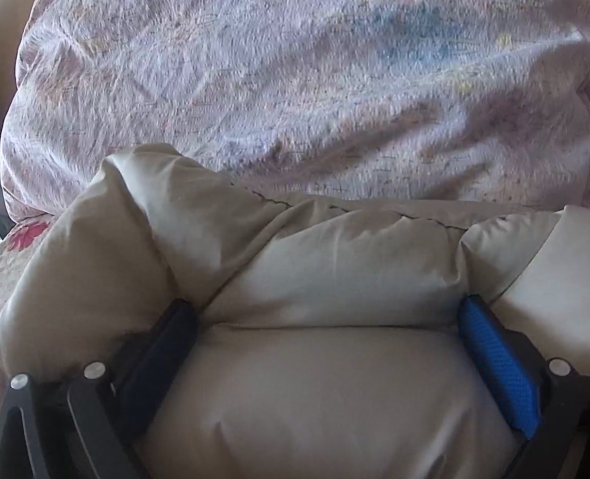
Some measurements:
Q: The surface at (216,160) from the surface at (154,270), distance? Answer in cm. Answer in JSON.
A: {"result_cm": 8.2}
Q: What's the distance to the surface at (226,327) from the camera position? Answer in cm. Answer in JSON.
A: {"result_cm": 11.6}
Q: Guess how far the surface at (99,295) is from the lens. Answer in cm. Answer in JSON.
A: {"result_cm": 9.7}
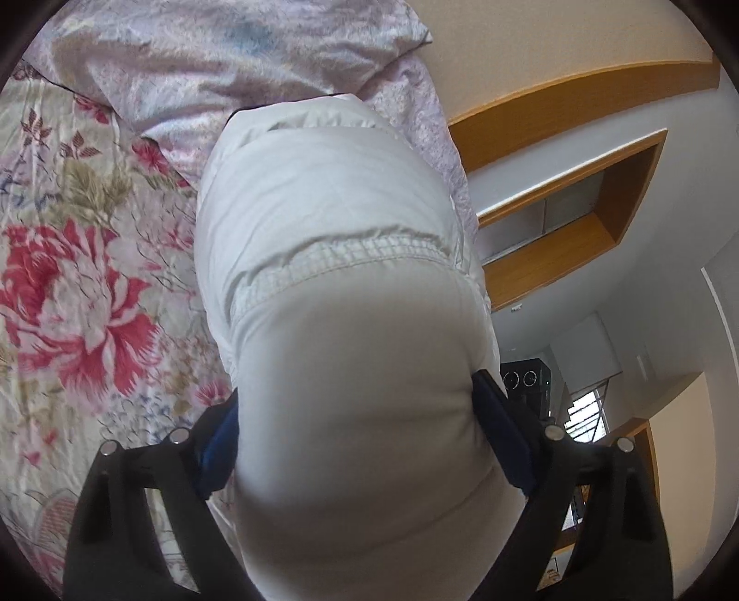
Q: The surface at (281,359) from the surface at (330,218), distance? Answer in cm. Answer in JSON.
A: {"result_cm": 5.1}
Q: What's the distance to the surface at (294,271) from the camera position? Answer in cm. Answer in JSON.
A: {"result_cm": 9.1}
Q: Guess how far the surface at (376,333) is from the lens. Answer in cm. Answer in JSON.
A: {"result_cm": 8.9}
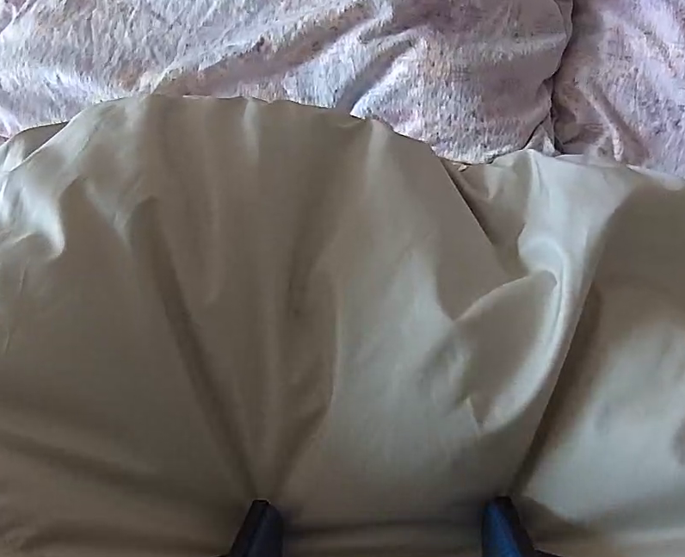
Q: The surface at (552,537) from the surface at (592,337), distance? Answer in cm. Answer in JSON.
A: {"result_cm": 4.6}
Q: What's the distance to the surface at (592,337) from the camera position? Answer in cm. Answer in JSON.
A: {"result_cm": 10.8}
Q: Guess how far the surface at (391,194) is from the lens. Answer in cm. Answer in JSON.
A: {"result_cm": 12.9}
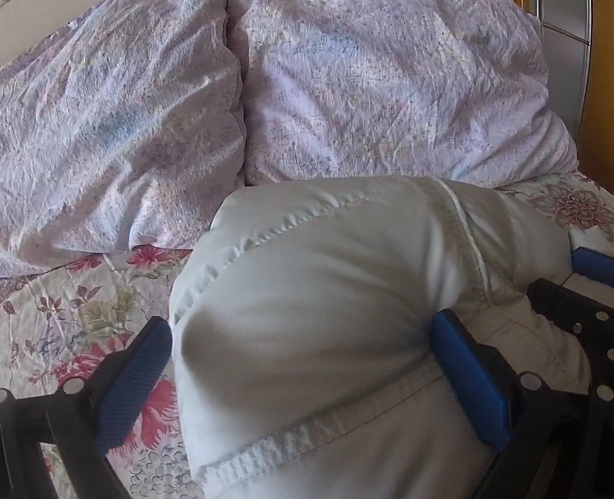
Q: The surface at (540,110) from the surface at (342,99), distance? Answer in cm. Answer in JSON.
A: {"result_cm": 33.9}
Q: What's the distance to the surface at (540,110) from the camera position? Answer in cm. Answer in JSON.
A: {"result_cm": 35.9}
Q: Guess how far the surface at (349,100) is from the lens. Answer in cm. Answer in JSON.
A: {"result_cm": 31.8}
